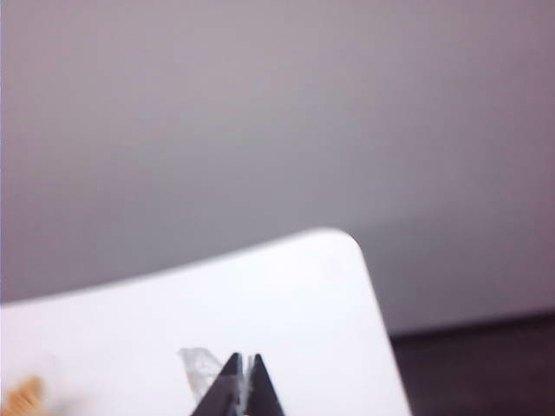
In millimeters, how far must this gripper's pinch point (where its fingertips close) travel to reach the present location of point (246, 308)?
330

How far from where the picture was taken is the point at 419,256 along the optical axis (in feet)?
3.020

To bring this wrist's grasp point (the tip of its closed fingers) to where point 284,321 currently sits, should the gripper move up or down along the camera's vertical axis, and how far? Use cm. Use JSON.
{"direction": "down", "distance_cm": 7.6}

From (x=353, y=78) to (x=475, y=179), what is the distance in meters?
0.339

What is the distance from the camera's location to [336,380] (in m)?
0.324

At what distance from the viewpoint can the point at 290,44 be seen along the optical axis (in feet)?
2.087

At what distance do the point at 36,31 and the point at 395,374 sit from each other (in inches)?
27.22

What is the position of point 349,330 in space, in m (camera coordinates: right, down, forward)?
(0.061, 0.114, 0.362)

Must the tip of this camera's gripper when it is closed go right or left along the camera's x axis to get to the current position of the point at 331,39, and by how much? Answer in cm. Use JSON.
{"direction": "right", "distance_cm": 8.8}

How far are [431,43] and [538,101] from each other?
23.7 cm

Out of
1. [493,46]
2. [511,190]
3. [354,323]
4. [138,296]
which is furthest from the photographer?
[511,190]

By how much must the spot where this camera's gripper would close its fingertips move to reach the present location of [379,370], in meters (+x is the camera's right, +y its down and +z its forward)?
(0.088, 0.096, 0.226)

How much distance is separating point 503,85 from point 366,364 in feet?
1.903

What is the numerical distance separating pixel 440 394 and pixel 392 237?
489 millimetres

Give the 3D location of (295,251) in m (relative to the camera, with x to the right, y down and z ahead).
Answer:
(0.015, 0.055, 0.477)

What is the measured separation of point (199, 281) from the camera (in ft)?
1.544

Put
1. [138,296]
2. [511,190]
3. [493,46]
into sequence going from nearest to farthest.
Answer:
1. [138,296]
2. [493,46]
3. [511,190]

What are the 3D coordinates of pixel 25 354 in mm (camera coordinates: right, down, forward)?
(-279, 160, 429)

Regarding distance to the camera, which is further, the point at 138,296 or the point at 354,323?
the point at 138,296

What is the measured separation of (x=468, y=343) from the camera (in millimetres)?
1141

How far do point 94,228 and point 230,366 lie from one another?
84.0cm

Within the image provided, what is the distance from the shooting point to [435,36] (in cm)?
63.2

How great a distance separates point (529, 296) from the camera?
101.0 cm

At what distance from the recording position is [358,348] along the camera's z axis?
1.127 ft

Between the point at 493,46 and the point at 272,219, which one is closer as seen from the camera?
the point at 493,46

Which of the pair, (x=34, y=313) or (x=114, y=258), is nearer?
(x=34, y=313)

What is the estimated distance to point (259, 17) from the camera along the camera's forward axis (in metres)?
0.614
